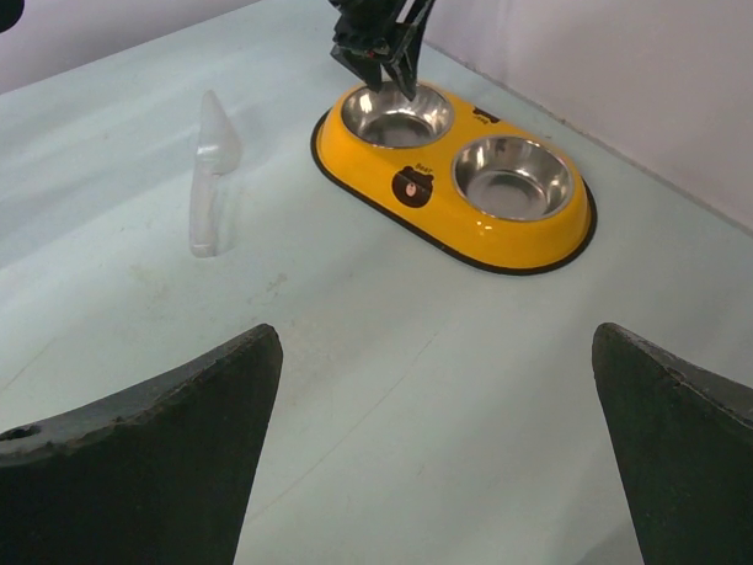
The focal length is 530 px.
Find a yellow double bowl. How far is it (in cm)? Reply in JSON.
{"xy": [444, 168], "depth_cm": 59.9}
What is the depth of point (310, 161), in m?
0.656
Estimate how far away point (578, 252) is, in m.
0.596
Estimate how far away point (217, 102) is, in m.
0.703
